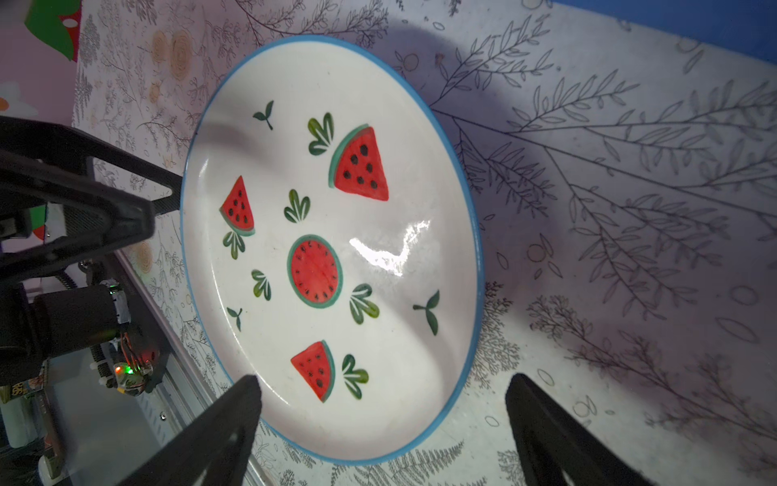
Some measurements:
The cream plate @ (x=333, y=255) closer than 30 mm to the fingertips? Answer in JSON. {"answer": false}
